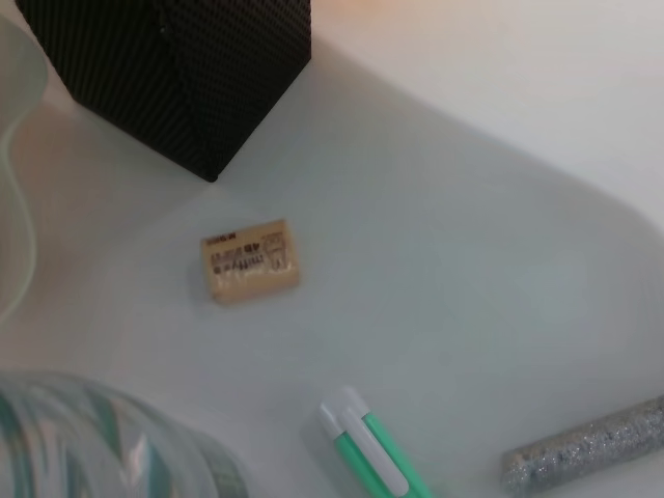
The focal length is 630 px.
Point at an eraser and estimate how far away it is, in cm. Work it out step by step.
Pixel: (250, 264)
Endpoints: (207, 274), (295, 251)
Size in pixels = sqrt((295 - 207)**2 + (274 - 251)**2) = 91 px
True size ~ 3.2 cm
Depth = focal length * true size / size in pixels = 630 * 3.2 / 91 = 22.2 cm
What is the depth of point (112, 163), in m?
0.250
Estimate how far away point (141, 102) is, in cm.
21.7
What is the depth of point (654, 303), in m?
0.229
